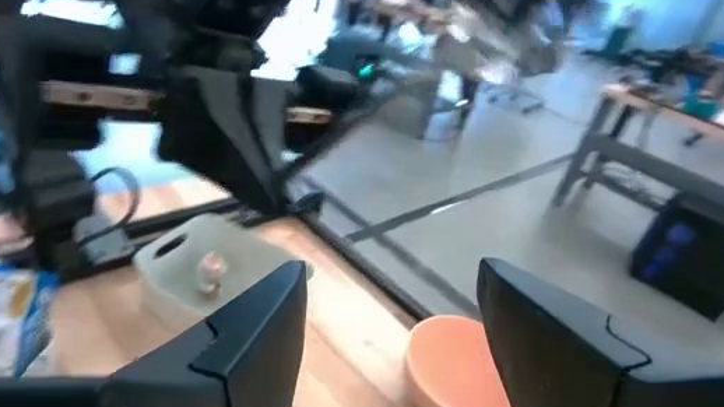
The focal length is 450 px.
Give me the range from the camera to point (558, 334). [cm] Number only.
7.2
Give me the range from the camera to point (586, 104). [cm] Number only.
462.7
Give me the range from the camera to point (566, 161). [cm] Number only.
398.8
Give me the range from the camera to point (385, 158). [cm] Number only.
330.3
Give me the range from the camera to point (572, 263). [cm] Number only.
259.6
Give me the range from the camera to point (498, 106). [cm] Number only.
491.8
